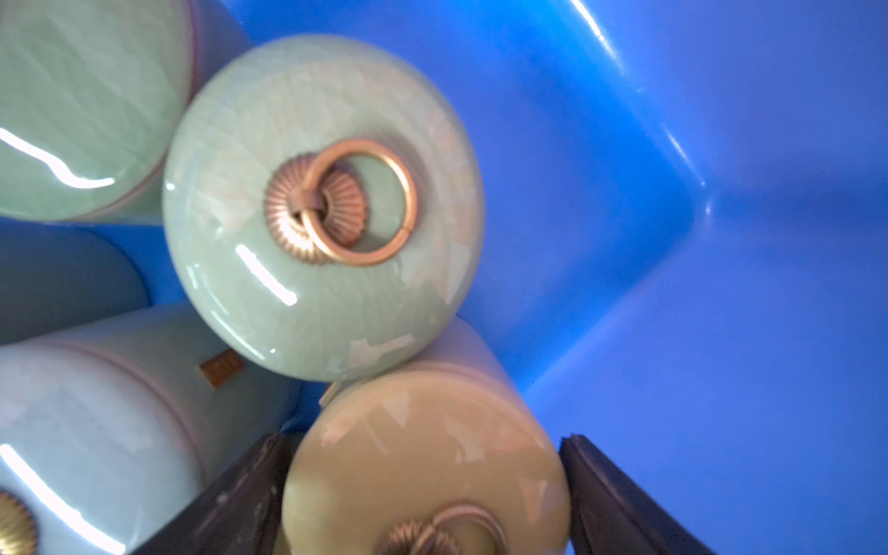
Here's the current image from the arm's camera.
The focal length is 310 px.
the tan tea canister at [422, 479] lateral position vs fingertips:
Left 0.002 m
